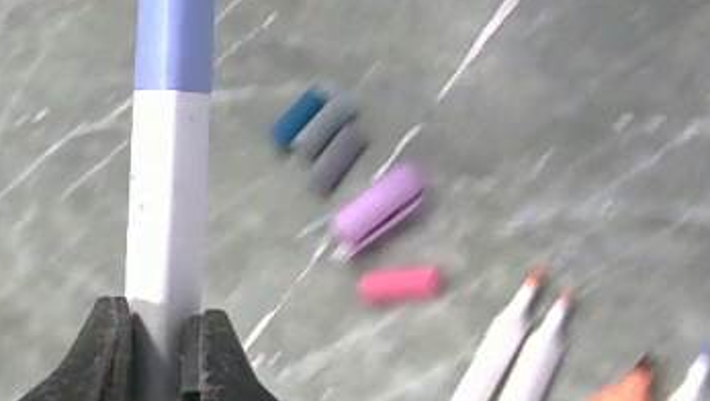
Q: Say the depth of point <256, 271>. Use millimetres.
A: 399 mm.
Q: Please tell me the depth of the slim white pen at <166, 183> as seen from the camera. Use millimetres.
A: 139 mm.
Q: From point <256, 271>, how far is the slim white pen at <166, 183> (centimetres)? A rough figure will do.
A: 26 cm.
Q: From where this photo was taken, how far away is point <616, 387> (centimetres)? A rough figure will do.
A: 33 cm.
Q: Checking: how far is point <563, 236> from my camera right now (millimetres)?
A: 358 mm.
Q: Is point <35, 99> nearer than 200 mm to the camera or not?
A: No.
